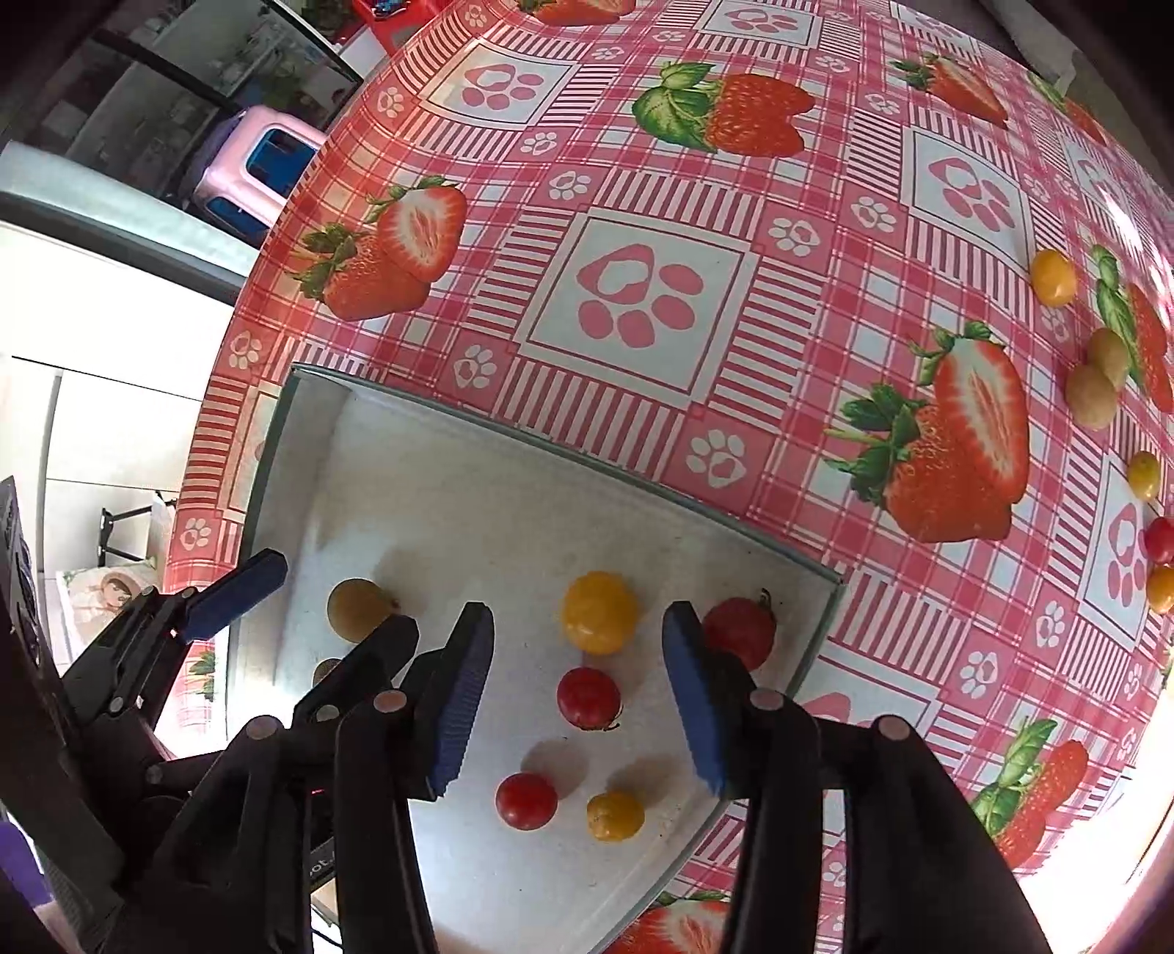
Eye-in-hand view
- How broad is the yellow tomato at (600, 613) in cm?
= 2.4
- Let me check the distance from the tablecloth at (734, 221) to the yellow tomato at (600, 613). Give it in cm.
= 14.9
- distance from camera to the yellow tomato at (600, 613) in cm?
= 12.8
